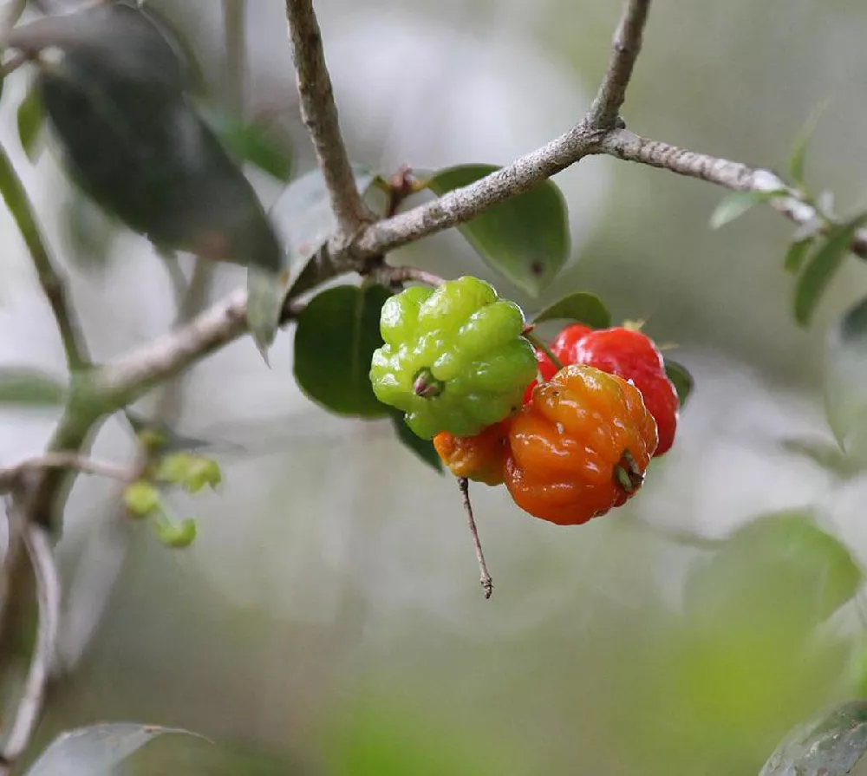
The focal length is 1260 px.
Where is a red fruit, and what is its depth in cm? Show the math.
Location: (637, 370)
Opposite edges: (599, 330), (675, 429)
Size in the image = sqrt((675 - 599)^2 + (429 - 330)^2) = 125 px
Actual size ≈ 1.8 cm
Depth = focal length * actual size / size in the image = 1260 * 1.8 / 125 = 18.1 cm
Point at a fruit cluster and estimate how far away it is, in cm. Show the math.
Location: (526, 400)
Opposite edges: (381, 329), (661, 454)
Size in the image = sqrt((661 - 381)^2 + (454 - 329)^2) = 307 px
Actual size ≈ 4.0 cm
Depth = focal length * actual size / size in the image = 1260 * 4.0 / 307 = 16.4 cm
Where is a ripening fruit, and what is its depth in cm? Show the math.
Location: (452, 358)
Opposite edges: (370, 367), (531, 349)
Size in the image = sqrt((531 - 370)^2 + (367 - 349)^2) = 162 px
Actual size ≈ 2.1 cm
Depth = focal length * actual size / size in the image = 1260 * 2.1 / 162 = 16.3 cm
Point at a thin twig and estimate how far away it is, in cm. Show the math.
Location: (475, 537)
Opposite edges: (461, 477), (489, 597)
Size in the image = sqrt((489 - 461)^2 + (597 - 477)^2) = 123 px
Actual size ≈ 1.6 cm
Depth = focal length * actual size / size in the image = 1260 * 1.6 / 123 = 16.4 cm
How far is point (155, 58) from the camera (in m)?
0.209
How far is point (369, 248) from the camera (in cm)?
18.5
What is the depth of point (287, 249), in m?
0.199
